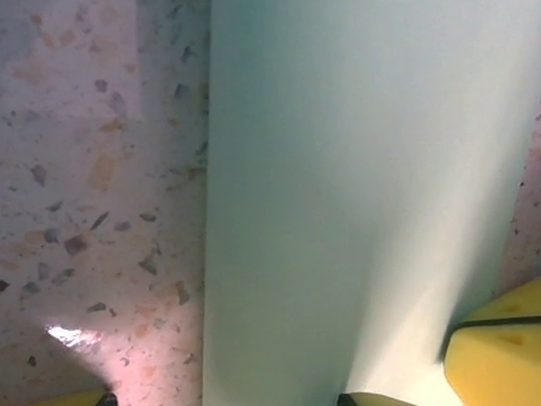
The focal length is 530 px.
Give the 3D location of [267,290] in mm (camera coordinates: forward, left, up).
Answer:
(93, 1, -15)

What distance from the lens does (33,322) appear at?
2.99 inches

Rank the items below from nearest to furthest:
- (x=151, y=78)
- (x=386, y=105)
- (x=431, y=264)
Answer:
(x=151, y=78) → (x=386, y=105) → (x=431, y=264)

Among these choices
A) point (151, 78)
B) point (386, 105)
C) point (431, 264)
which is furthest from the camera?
point (431, 264)

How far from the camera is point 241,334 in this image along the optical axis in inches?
3.73

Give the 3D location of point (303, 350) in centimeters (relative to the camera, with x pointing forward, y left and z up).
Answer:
(10.3, -0.6, -2.9)

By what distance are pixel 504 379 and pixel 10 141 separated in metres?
0.113

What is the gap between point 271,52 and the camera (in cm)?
7.8

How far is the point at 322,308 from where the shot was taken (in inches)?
4.01

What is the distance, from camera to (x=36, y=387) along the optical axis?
8.0cm

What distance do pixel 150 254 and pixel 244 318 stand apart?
22 millimetres

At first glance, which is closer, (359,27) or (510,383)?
(359,27)

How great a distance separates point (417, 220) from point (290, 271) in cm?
3.2

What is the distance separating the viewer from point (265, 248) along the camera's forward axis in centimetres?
9.0

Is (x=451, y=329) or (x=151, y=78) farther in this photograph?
(x=451, y=329)

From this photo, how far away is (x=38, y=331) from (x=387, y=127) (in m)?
0.067

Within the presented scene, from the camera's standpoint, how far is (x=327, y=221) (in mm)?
95

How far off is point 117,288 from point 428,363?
0.282ft

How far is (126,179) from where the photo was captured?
0.250 ft

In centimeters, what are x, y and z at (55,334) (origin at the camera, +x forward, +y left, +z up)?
(7.9, 3.3, -2.0)

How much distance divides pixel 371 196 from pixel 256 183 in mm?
25

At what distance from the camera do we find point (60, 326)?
7.9 centimetres

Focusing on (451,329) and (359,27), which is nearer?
(359,27)
